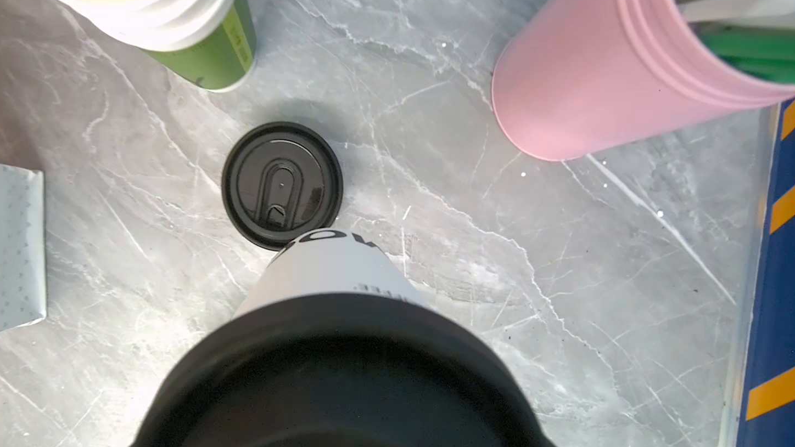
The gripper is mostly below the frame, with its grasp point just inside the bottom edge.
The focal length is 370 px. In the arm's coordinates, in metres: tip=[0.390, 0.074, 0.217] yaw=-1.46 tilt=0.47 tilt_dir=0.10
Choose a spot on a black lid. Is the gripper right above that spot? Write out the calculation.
Black lid: pixel (283, 179)
Where the gripper would land: (343, 302)
Error right in the picture ≈ -0.045 m
Error up in the picture ≈ 0.087 m
Picture right, in the arm's axes = (cos(yaw), sin(yaw)) = (cos(-1.46), sin(-1.46)) = (0.111, -0.994)
Picture up, in the arm's axes = (-sin(yaw), cos(yaw)) = (0.994, 0.111)
Move = error right × picture right + error up × picture up = -0.045 × (0.111, -0.994) + 0.087 × (0.994, 0.111) = (0.081, 0.054) m
New position = tip + move = (0.390, 0.074) + (0.081, 0.054) = (0.471, 0.128) m
Distance to move = √(0.081² + 0.054²) = 0.097 m
Lined up (within 0.02 m)? 0.097 ≥ 0.02, so no
